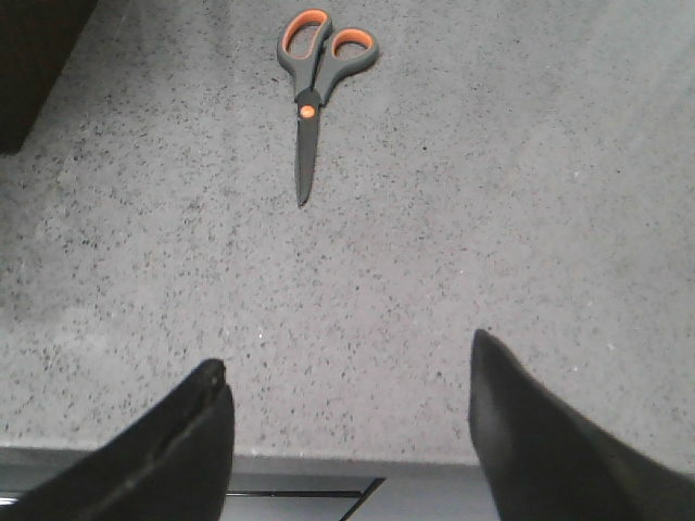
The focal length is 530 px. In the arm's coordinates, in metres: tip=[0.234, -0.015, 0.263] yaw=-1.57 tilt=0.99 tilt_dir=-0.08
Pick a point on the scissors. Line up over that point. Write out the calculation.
Scissors: pixel (319, 70)
Spot straight below the gripper: below the image
Offset right in the image ~ -0.004 m
Offset up in the image ~ 0.311 m
Image right, in the arm's axes = (cos(yaw), sin(yaw)) = (cos(-1.57), sin(-1.57)) = (0.001, -1.000)
Image up, in the arm's axes = (-sin(yaw), cos(yaw)) = (1.000, 0.001)
Move = offset right * image right + offset up * image up = -0.004 * (0.001, -1.000) + 0.311 * (1.000, 0.001) = (0.311, 0.004) m
New position = tip + move = (0.234, -0.015) + (0.311, 0.004) = (0.545, -0.011) m
Length of the move = sqrt(0.311**2 + 0.004**2) = 0.311 m
Already lined up (within 0.02 m)? 0.311 >= 0.02, so no
